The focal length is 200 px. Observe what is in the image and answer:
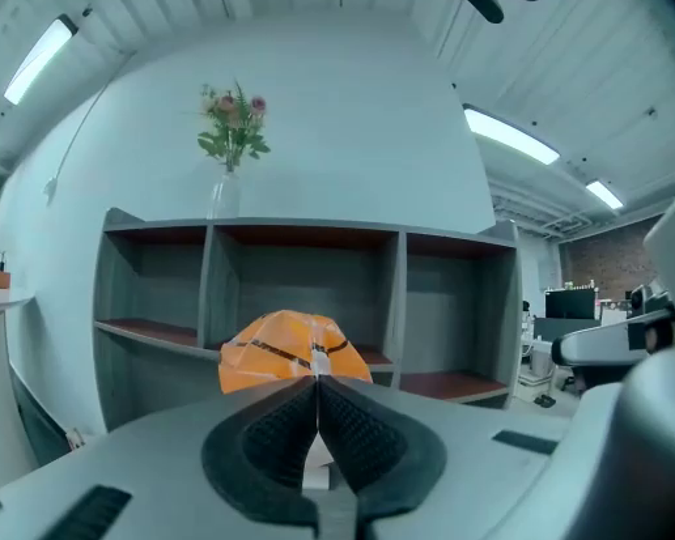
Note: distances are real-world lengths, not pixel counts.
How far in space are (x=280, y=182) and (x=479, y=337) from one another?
0.63 meters

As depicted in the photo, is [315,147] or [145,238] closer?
[145,238]

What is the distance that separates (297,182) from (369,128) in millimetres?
284

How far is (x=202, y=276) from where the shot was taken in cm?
27.9

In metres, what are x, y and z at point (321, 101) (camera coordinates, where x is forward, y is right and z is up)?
(0.531, -0.043, 0.551)

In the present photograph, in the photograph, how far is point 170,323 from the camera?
371 millimetres

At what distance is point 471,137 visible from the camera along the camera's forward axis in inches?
21.45

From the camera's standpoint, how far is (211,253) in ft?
0.96

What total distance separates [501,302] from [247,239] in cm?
55.6

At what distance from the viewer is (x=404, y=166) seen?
503 mm

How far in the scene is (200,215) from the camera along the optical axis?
0.45 m

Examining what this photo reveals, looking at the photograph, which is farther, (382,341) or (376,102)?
(376,102)

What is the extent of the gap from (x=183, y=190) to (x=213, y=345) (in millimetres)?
472

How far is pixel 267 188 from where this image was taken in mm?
465

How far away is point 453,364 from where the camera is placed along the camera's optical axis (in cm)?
42.2

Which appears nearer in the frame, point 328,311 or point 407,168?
point 328,311

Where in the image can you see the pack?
[289,343]

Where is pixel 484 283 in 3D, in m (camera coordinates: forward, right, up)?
(0.421, 0.354, -0.029)
